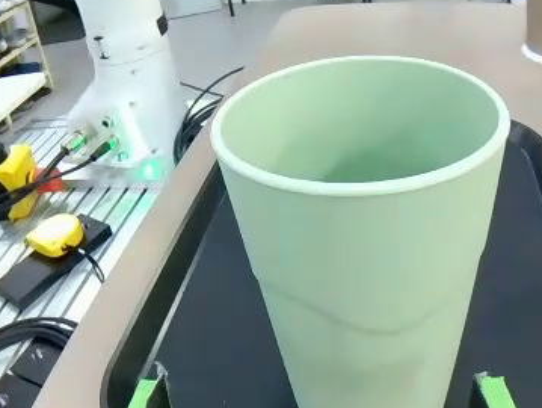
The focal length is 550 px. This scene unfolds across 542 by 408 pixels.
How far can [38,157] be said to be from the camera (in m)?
0.765

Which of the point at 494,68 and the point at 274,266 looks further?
the point at 494,68

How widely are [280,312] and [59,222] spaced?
522 mm

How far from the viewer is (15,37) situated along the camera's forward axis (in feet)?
10.246

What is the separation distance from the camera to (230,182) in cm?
15.2

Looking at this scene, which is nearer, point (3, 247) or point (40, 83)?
point (3, 247)

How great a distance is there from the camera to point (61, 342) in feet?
1.624

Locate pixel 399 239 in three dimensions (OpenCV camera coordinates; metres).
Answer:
(0.031, 0.009, 0.132)

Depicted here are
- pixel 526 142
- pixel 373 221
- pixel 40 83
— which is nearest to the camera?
pixel 373 221

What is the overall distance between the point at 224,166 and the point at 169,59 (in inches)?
24.97

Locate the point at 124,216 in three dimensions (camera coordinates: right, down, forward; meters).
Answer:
(-0.188, 0.015, 0.685)

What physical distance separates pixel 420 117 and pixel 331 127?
3.4cm

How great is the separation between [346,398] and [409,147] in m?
0.095

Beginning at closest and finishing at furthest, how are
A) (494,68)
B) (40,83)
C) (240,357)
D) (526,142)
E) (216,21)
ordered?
(240,357), (526,142), (494,68), (40,83), (216,21)

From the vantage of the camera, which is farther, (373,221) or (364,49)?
(364,49)

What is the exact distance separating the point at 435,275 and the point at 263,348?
169mm

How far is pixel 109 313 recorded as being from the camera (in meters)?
0.334

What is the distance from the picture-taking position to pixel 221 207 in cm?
40.9

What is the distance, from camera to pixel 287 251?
14.9cm

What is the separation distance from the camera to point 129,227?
2.189 feet

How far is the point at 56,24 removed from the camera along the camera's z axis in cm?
496.9

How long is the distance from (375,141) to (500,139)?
7.2 cm

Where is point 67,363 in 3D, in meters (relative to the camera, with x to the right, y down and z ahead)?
(-0.124, 0.094, 0.305)
